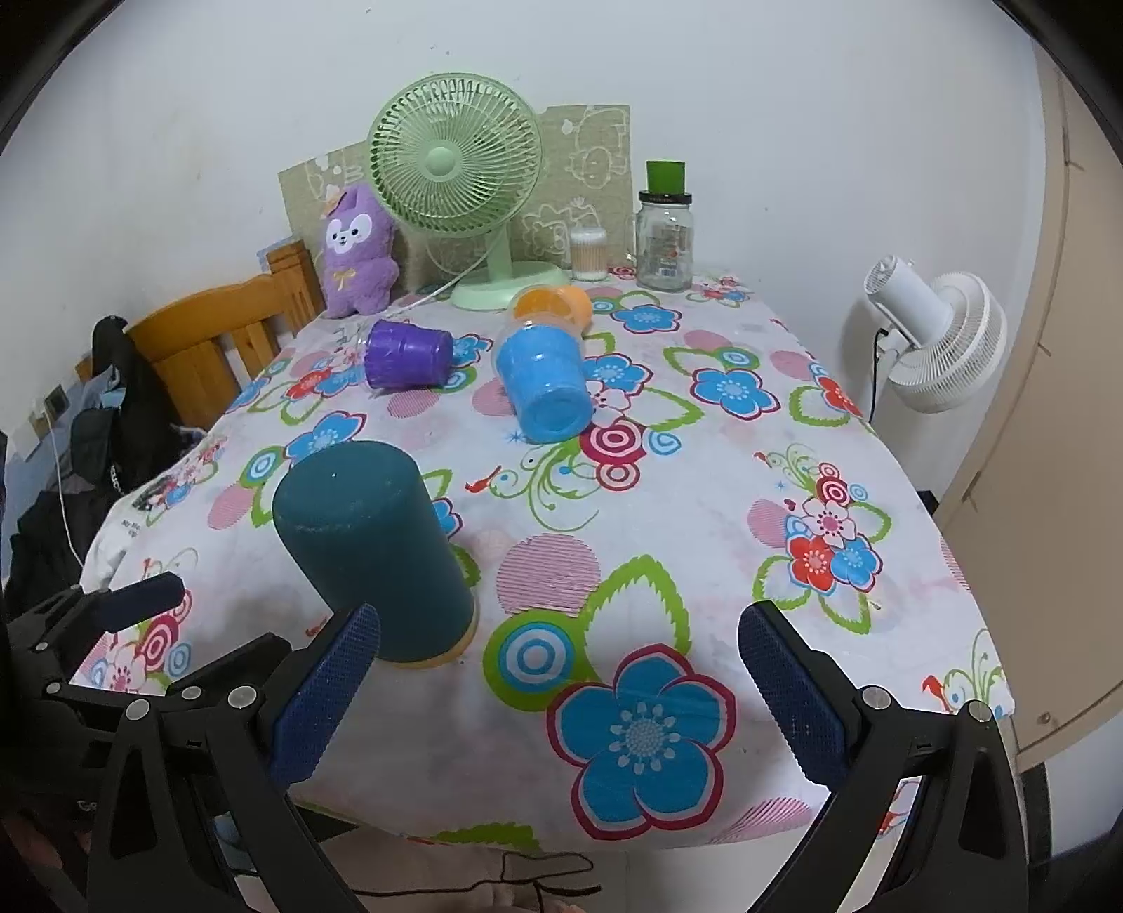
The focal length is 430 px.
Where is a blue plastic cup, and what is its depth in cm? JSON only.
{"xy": [540, 372], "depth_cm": 29.9}
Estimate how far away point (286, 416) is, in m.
0.40
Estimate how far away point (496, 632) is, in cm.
21.6
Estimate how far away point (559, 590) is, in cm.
23.2
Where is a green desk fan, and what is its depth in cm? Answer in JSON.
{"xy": [454, 144], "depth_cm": 35.8}
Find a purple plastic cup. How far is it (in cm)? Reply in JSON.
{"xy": [403, 353], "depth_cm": 36.9}
